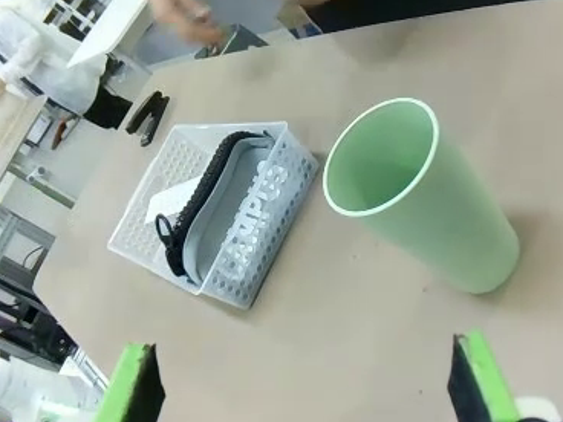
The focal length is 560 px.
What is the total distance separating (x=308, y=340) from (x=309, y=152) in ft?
0.782

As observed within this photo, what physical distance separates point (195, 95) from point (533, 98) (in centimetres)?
66.5

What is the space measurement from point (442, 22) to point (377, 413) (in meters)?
0.436

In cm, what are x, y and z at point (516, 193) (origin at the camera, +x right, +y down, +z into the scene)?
(19.6, -1.3, 43.6)

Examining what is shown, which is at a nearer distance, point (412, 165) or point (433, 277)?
point (412, 165)

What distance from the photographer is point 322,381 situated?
1.596 ft

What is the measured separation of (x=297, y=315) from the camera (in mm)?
548

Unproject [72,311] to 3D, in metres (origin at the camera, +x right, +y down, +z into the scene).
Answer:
(-0.372, 0.182, 0.936)

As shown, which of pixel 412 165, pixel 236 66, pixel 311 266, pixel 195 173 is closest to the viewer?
pixel 412 165

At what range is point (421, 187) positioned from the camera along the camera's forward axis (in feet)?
0.999

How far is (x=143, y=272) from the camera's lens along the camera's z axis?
32.01 inches

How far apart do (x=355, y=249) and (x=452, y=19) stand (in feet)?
0.959

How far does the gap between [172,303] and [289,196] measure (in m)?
0.233

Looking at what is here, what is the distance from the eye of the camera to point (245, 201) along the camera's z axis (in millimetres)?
581

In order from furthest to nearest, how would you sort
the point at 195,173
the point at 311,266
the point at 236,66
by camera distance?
1. the point at 236,66
2. the point at 195,173
3. the point at 311,266

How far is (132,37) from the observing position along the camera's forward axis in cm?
179.2

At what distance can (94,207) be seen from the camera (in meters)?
1.095

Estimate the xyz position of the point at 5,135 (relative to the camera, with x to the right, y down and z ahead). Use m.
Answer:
(-1.295, -0.343, 2.368)

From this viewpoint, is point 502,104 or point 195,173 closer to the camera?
point 502,104

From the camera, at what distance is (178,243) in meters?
0.577

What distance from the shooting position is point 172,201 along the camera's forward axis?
759 mm

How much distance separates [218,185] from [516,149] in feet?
1.012

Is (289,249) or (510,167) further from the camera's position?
(289,249)
